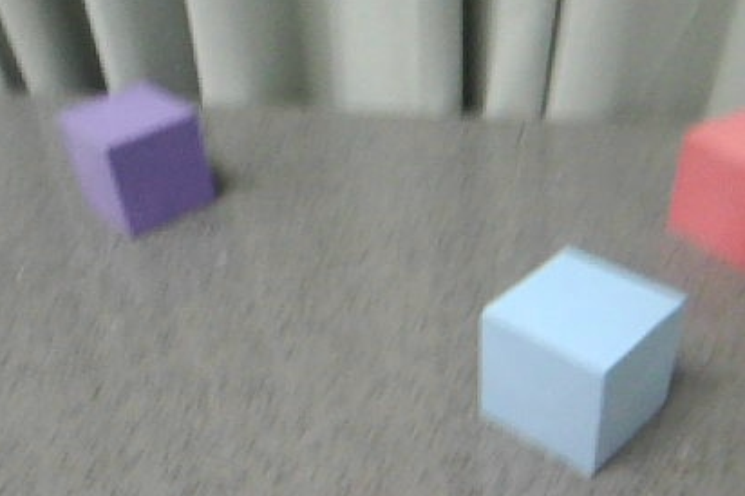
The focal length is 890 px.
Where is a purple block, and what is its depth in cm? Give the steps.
Position in the image: (136, 149)
Edges: (119, 93), (162, 223)
Span in the image = sqrt((162 - 119)^2 + (223 - 93)^2) = 137 px
True span ≈ 8.1 cm
Distance = focal length * true span / span in the image = 890 * 8.1 / 137 = 52.6 cm
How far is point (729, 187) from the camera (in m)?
0.461
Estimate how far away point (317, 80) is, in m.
0.670
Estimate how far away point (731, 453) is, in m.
0.380
